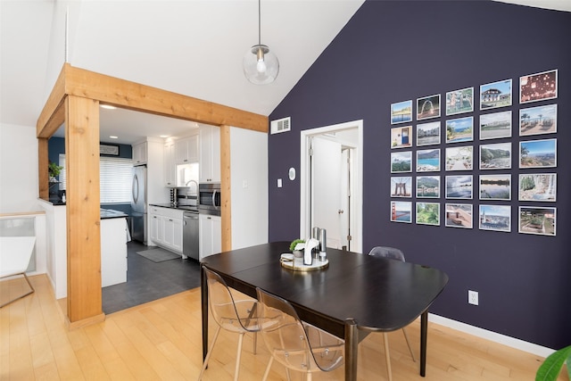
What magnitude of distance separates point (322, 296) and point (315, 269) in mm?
419

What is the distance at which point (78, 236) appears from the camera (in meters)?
2.51

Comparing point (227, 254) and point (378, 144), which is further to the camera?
point (378, 144)

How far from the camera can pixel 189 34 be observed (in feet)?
8.74

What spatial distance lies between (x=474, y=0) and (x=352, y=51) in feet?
3.89

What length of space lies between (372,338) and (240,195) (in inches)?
94.5

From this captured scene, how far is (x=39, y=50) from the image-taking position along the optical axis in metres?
3.22

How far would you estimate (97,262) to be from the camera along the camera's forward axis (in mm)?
2627

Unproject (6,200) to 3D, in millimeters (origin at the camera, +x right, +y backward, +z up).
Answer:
(-4375, -4320, -154)

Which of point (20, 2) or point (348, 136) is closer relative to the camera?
point (20, 2)

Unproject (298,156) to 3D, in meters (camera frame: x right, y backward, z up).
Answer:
(0.18, -3.80, 0.47)

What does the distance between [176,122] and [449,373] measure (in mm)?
4767

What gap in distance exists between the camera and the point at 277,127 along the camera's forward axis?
408cm

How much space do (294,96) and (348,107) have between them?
91cm

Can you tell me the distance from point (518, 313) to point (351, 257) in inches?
57.7

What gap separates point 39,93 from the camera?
12.2 feet

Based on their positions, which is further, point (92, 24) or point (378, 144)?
point (378, 144)

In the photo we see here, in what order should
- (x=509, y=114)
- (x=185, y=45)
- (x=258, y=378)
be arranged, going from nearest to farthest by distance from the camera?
(x=258, y=378) → (x=509, y=114) → (x=185, y=45)

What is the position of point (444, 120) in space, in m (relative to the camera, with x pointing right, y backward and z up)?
(1.47, -2.54, 0.65)

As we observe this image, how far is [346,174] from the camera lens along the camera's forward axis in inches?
190

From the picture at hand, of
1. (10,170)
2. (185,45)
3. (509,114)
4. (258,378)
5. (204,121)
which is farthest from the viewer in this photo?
(10,170)

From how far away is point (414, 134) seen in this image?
2.73m

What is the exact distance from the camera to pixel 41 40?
314 centimetres
